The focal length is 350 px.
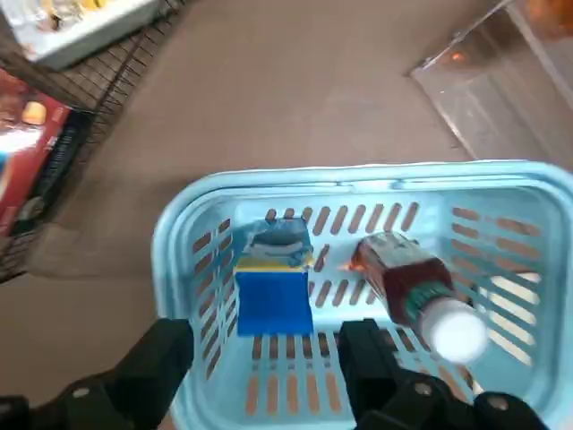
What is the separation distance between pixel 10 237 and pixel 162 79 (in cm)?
23.8

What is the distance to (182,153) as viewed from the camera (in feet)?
1.346

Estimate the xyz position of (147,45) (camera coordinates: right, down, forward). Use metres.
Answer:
(-0.160, -0.196, 0.388)

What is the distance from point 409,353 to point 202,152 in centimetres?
32.6

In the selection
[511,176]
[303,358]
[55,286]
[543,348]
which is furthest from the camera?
[55,286]

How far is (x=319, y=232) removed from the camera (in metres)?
0.425

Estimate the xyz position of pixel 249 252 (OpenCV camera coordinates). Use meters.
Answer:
(-0.034, 0.028, 0.294)

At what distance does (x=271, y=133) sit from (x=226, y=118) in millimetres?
56

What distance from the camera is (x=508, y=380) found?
31.1cm

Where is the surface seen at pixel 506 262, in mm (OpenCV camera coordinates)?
(202, 41, 320)

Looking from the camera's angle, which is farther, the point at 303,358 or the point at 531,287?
the point at 303,358

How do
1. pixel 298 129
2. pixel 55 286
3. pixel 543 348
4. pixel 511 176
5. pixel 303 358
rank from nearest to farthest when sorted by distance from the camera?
pixel 511 176 → pixel 543 348 → pixel 303 358 → pixel 298 129 → pixel 55 286

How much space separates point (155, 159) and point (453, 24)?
0.378 meters

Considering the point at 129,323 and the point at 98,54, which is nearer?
the point at 98,54

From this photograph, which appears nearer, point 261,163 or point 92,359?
point 261,163

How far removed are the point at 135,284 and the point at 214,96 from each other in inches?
9.92

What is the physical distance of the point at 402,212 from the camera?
0.423m

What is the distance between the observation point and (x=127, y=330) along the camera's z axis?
0.447 m

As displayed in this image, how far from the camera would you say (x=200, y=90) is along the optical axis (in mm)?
398

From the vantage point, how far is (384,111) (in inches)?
15.96

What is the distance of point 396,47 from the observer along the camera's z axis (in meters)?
0.394

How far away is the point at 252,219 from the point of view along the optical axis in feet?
1.376

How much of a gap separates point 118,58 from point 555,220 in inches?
17.82
